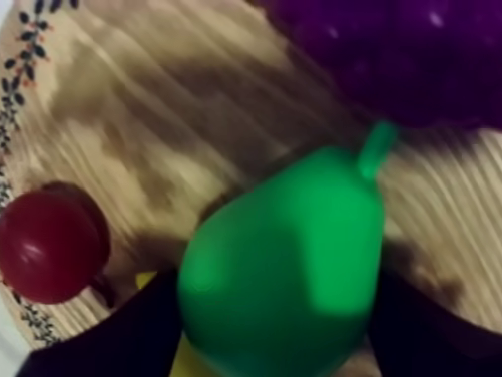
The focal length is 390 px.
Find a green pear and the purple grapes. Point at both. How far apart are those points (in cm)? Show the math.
Green pear: pixel (285, 267), depth ≈ 10.8 cm
Purple grapes: pixel (424, 56), depth ≈ 9.8 cm
Offset in the image plane ≈ 7.1 cm
Depth offset = 10.8 − 9.8 = 1.0 cm
Straight-line distance = √(offset in the image plane² + depth offset²) = √(7.1² + 1.0²) = 7.2 cm
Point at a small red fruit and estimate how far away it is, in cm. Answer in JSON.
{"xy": [49, 246], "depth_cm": 13.3}
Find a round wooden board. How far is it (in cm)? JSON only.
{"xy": [494, 231], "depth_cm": 14.8}
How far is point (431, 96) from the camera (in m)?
0.106
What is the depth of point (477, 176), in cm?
14.6
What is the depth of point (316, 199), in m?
0.112
